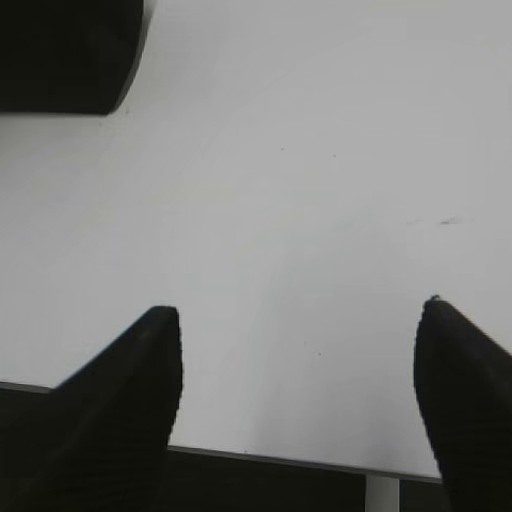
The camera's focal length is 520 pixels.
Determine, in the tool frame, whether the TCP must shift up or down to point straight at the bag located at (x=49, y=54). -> up
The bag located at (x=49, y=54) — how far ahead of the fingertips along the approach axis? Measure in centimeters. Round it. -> 32 cm
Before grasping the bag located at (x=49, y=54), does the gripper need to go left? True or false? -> true
